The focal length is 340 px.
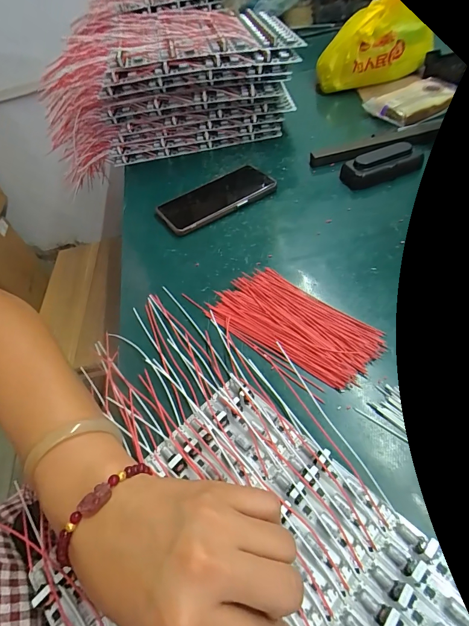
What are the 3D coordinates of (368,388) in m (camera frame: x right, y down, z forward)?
(0.111, 0.063, 0.281)

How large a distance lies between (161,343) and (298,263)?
0.570 feet

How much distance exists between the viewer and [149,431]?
27.1cm

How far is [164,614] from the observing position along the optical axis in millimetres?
141

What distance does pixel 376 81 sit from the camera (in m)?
0.609

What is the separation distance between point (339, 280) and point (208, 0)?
0.876 meters

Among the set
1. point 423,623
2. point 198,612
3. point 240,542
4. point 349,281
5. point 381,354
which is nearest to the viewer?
point 198,612

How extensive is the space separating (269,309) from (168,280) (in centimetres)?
12.6

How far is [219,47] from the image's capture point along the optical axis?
47.8 centimetres

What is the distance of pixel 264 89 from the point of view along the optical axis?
0.521 m

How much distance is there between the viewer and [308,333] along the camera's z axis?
0.313m

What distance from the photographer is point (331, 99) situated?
643 millimetres

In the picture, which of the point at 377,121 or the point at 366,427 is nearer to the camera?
the point at 366,427

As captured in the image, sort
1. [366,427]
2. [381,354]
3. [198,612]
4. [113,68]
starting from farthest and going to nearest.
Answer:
[113,68]
[381,354]
[366,427]
[198,612]

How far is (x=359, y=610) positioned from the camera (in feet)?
0.636

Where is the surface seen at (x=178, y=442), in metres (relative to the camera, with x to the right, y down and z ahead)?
(-0.043, 0.099, 0.257)

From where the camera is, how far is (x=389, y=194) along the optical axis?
44.2cm

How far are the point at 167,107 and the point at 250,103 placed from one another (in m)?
0.132

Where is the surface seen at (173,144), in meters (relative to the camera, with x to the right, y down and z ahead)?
(-0.104, -0.288, 0.575)

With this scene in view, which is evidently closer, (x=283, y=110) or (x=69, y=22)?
(x=283, y=110)

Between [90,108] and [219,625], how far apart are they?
642mm

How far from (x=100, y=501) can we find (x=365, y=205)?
42.5 centimetres

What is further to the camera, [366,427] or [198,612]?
[366,427]
